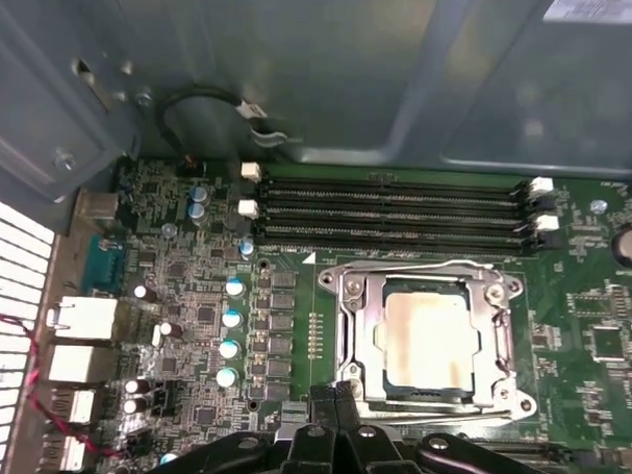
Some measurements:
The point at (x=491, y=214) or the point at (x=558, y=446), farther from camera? the point at (x=491, y=214)
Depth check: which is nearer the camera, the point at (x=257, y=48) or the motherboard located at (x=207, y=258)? the point at (x=257, y=48)
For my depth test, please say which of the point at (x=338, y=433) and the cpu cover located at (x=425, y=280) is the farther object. the cpu cover located at (x=425, y=280)
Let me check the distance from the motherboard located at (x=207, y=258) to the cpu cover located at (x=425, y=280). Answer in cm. 10.8 cm
